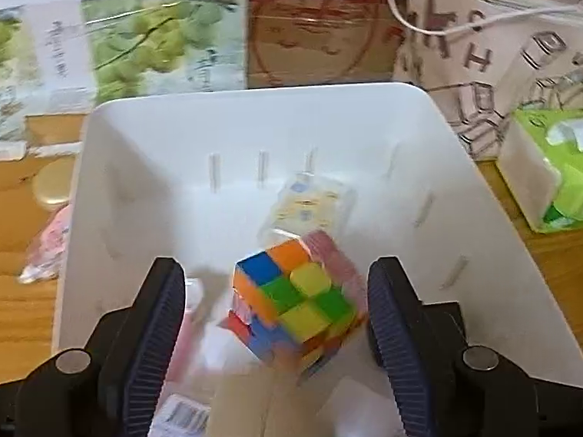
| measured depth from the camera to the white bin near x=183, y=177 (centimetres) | 36.5 |
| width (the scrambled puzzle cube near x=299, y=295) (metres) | 0.071 |
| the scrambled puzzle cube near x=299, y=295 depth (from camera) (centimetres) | 22.5 |
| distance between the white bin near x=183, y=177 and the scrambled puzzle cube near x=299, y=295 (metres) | 0.170 |
